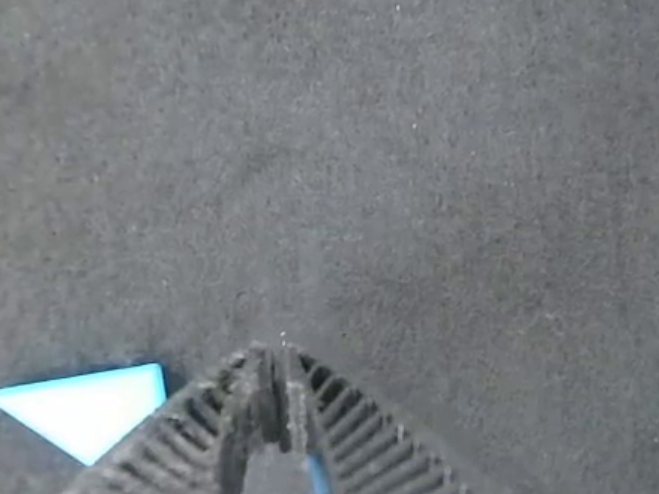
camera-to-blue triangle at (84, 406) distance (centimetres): 14.8
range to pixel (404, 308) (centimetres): 16.2
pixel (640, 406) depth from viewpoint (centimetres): 16.7
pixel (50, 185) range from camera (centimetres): 15.5
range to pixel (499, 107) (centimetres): 16.7
